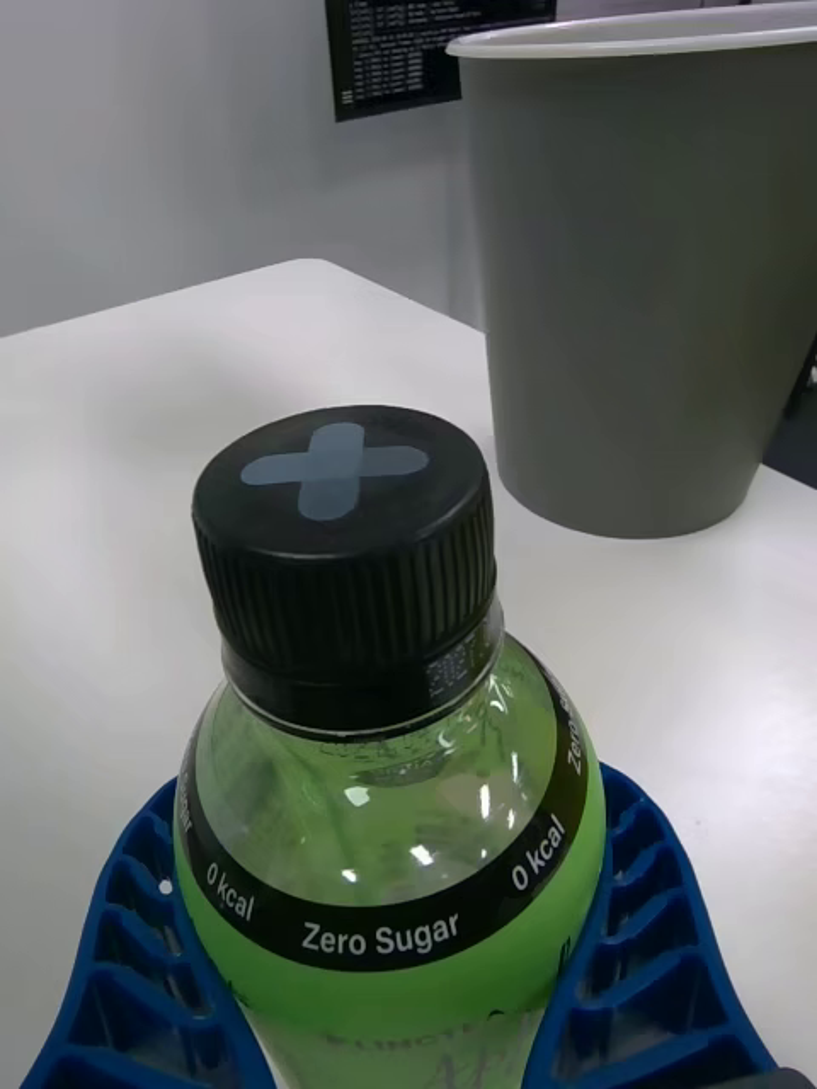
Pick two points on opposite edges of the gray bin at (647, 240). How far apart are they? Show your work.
Physical size: about 28.8 cm
Opposite edges: (633, 18), (681, 531)
Size in the image = sqrt((681 - 633)^2 + (531 - 18)^2) = 515 px
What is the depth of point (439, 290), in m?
2.028
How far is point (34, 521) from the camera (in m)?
0.437
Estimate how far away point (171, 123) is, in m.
1.406
